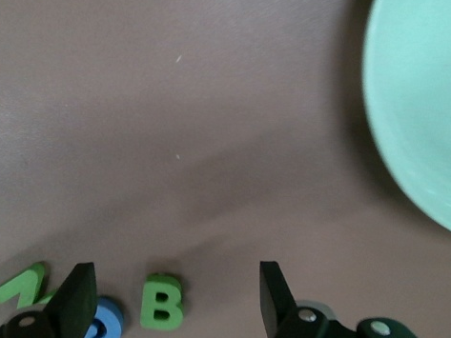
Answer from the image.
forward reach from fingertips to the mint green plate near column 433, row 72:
35 millimeters
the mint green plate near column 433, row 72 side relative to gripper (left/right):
Right
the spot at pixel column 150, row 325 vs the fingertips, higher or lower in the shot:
Lower
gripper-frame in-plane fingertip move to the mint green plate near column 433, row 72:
131 millimeters to the right, 92 millimeters up
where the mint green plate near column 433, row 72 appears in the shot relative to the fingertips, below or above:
Above
